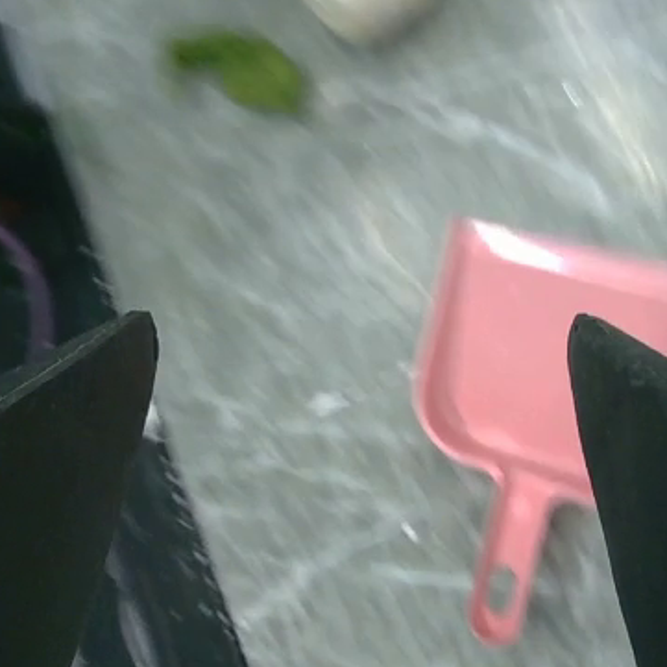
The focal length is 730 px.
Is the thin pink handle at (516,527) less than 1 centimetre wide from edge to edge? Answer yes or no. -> no
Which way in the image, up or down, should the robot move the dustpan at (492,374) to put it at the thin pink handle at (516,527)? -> down
